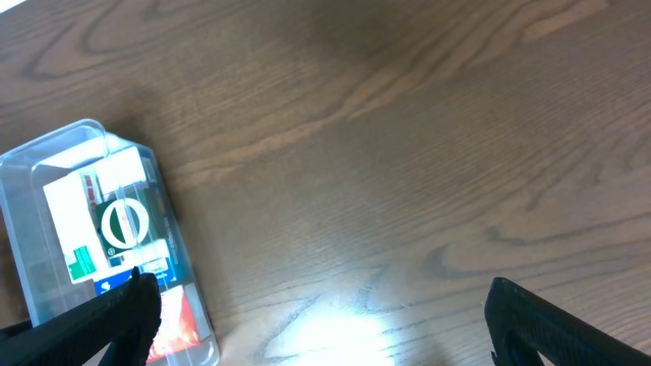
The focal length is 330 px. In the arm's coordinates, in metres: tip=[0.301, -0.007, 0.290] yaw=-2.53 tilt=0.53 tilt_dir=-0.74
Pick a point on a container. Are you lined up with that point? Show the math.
Container: at (92, 223)
Where the gripper would land: (355, 233)
Offset right in the image ≈ -0.299 m
Offset up in the image ≈ 0.012 m
Image right, in the arm's axes = (cos(yaw), sin(yaw)) = (cos(-2.53), sin(-2.53)) = (-0.819, -0.574)
Image up, in the arm's axes = (-sin(yaw), cos(yaw)) = (0.574, -0.819)
Move = offset right × image right + offset up × image up = -0.299 × (-0.819, -0.574) + 0.012 × (0.574, -0.819) = (0.252, 0.162) m
Goal = tip + move = (0.301, -0.007) + (0.252, 0.162) = (0.553, 0.155) m
Length of the move = √(0.252² + 0.162²) = 0.300 m
Lined up (within 0.02 m)? 0.300 ≥ 0.02, so no
